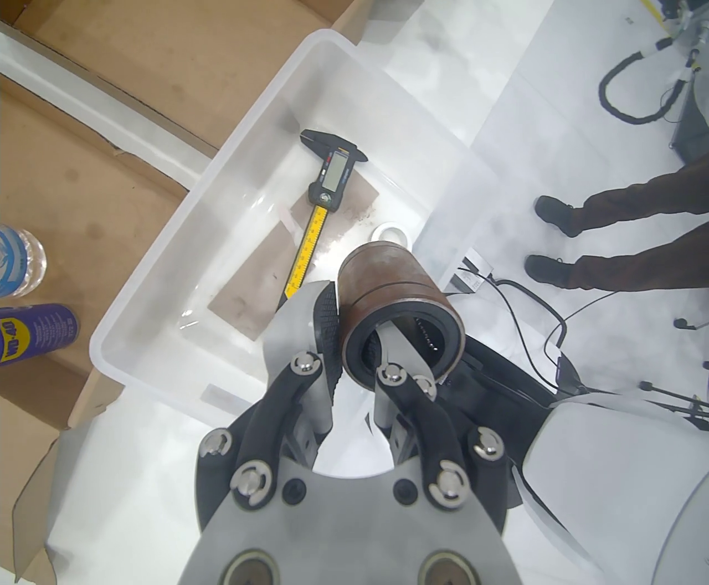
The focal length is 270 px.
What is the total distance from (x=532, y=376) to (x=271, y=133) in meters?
0.923

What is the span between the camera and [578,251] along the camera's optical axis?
1250 millimetres

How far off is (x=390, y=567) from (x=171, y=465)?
32.4 centimetres

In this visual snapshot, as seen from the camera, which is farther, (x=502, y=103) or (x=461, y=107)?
(x=502, y=103)

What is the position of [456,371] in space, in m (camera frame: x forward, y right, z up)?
(0.866, 0.350, -0.220)

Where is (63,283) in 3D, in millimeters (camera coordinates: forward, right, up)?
(240, -278, 21)

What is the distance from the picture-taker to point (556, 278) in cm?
112.1

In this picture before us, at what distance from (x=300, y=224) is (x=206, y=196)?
112 millimetres

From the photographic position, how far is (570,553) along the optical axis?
30.3cm

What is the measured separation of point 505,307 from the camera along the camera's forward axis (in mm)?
808

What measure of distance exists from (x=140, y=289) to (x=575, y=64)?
2.041 meters

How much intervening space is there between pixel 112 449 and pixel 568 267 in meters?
1.471

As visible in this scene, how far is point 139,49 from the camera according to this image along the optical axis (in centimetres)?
23.9

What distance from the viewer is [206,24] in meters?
0.250

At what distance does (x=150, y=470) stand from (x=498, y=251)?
1.321m

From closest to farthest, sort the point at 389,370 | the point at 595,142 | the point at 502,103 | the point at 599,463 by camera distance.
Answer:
the point at 389,370 < the point at 599,463 < the point at 502,103 < the point at 595,142

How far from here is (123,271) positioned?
9.87 inches

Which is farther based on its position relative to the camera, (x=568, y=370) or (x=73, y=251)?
(x=568, y=370)

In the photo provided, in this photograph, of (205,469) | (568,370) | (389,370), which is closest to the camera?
(205,469)

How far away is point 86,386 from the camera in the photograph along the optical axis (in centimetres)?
19.4

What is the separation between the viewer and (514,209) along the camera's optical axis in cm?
117.2

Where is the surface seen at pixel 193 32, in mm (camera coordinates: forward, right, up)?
(248, -160, 279)

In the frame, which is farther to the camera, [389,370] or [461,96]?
[461,96]
